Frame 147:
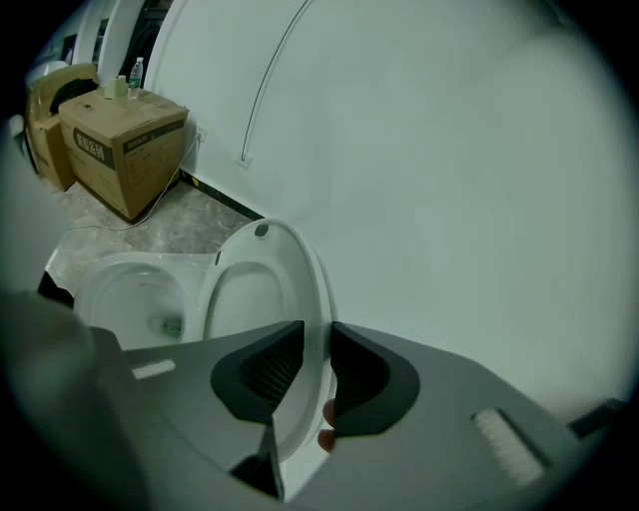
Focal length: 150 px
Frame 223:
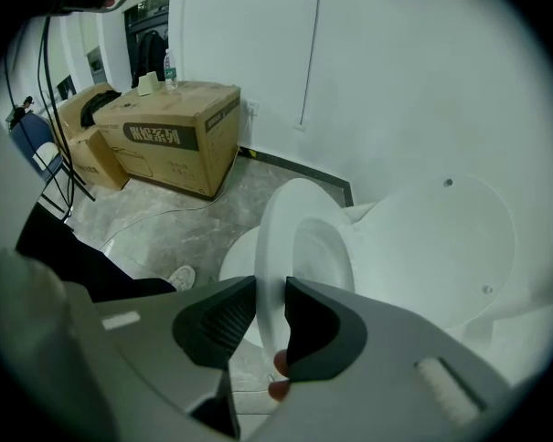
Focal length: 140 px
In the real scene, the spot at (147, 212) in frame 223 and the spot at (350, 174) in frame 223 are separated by 149.0 cm, point to point.
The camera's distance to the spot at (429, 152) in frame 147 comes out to 38.7 cm.
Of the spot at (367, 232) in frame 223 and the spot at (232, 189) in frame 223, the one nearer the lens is the spot at (367, 232) in frame 223.
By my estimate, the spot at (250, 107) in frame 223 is 70.8 cm from the camera.
